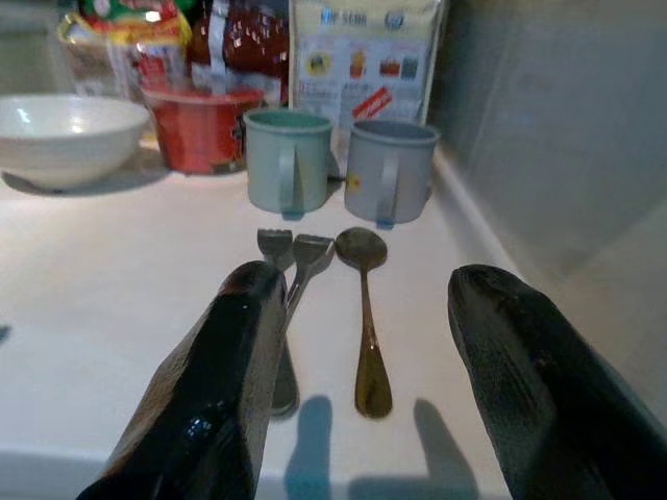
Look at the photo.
Q: Along the viewing direction, how far away is pixel column 304, row 205? Measure in cm. Number only.
A: 38.7
Q: Work out how far pixel column 260, row 38 is from the camera's viewpoint. Measure in cm. Number only.
A: 48.1
Q: closer one? the spoon at column 367, row 313 / pixel column 172, row 182
A: spoon at column 367, row 313
